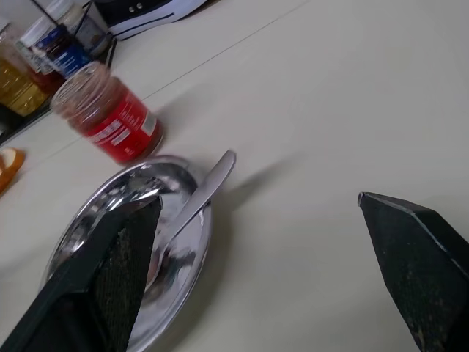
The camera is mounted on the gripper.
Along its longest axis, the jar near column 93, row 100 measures 9.2 centimeters.
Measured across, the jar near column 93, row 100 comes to 5.4 centimeters.
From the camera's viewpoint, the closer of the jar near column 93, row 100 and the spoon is the spoon.
